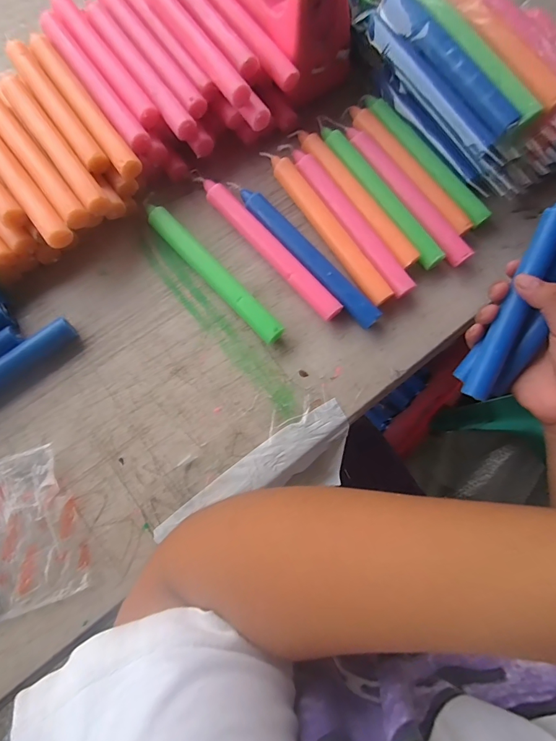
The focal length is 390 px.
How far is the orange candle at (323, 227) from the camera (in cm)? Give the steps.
Edges: (270, 155), (385, 301)
True size ≈ 16.7 cm
Size in pixels = √((385 − 270)² + (301 − 155)²) = 186 px
Depth = focal length × true size / size in pixels = 390 × 16.7 / 186 = 35.0 cm
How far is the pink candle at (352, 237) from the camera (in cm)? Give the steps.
Edges: (285, 157), (397, 297)
True size ≈ 16.1 cm
Size in pixels = √((397 − 285)² + (297 − 157)²) = 179 px
Depth = focal length × true size / size in pixels = 390 × 16.1 / 179 = 35.1 cm
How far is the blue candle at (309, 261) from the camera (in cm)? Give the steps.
Edges: (236, 185), (374, 324)
True size ≈ 17.2 cm
Size in pixels = √((374 − 236)² + (324 − 185)²) = 196 px
Depth = focal length × true size / size in pixels = 390 × 17.2 / 196 = 34.2 cm
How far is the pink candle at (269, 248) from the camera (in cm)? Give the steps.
Edges: (200, 177), (336, 316)
True size ≈ 17.1 cm
Size in pixels = √((336 − 200)² + (316 − 177)²) = 194 px
Depth = focal length × true size / size in pixels = 390 × 17.1 / 194 = 34.4 cm
